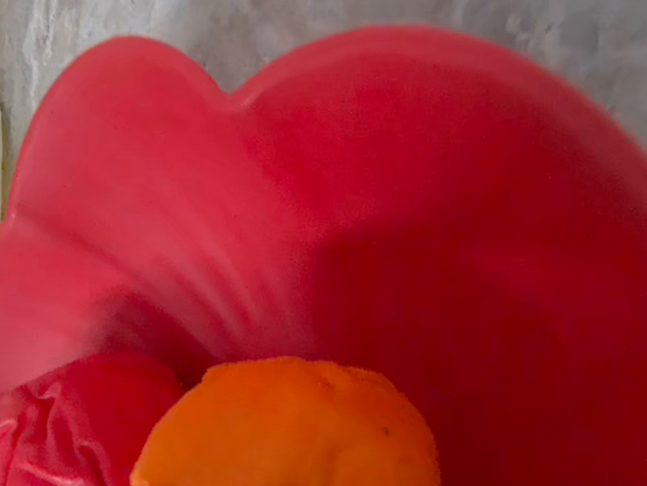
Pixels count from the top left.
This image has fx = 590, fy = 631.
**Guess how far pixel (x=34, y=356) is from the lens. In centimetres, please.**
Approx. 17.4 centimetres.

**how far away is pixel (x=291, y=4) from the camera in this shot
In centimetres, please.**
Approx. 15.5 centimetres.

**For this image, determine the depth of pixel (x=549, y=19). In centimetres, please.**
Approx. 11.7 centimetres.

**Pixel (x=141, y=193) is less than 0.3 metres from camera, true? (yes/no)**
Yes.

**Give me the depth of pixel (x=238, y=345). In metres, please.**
Approx. 0.156 metres.

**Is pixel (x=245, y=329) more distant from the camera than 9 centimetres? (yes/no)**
Yes.

